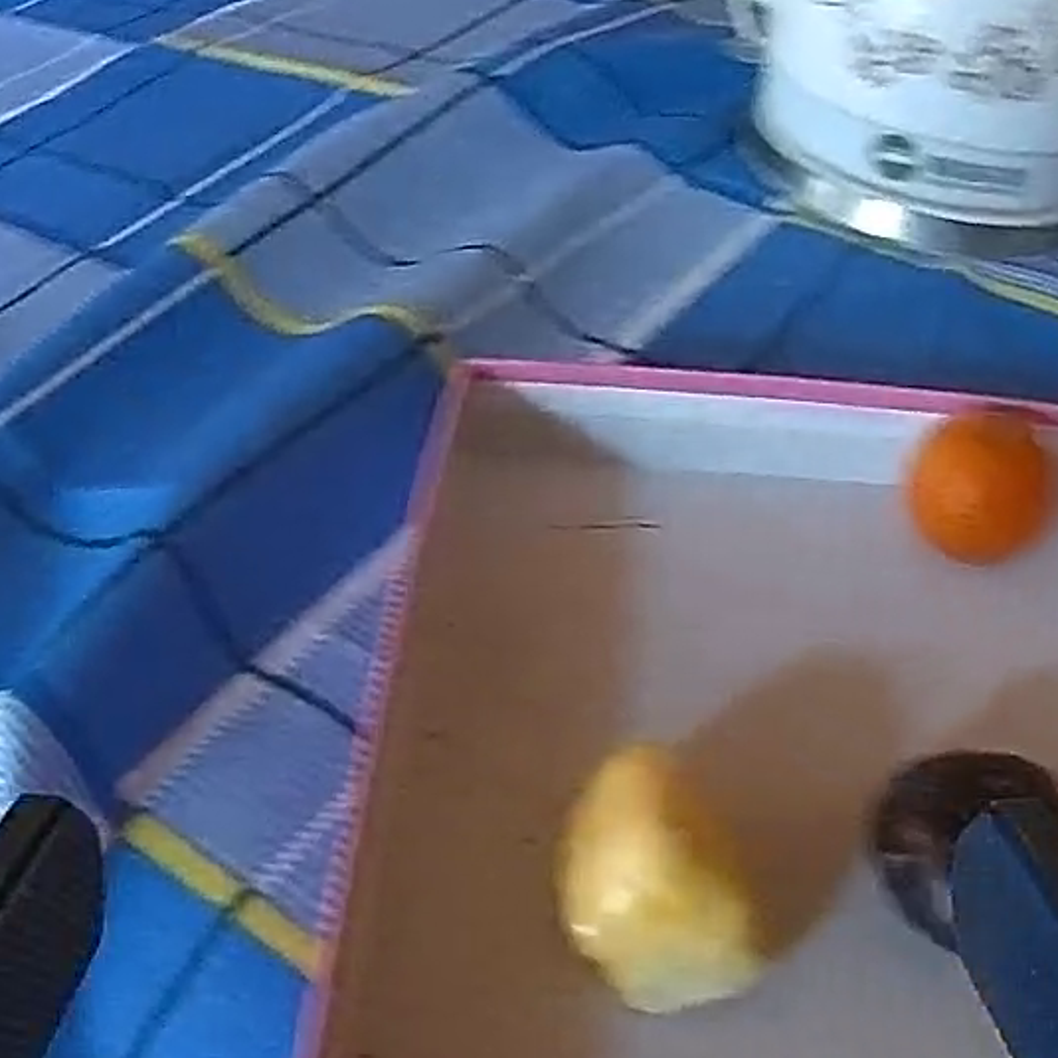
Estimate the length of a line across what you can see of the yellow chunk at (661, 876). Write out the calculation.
Actual size ≈ 3.3 cm
Edge pixels: (560, 912), (734, 851)
Apparent size = √((734 − 560)² + (912 − 851)²) = 184 px
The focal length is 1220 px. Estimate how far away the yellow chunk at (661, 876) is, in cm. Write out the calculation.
Distance = focal length × actual size / apparent size = 1220 × 3.3 / 184 = 21.9 cm
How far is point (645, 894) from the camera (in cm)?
20.1
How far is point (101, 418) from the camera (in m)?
0.33
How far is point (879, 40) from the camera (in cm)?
39.3
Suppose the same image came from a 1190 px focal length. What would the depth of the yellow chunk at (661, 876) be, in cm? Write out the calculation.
Distance = focal length × actual size / apparent size = 1190 × 3.3 / 184 = 21.3 cm
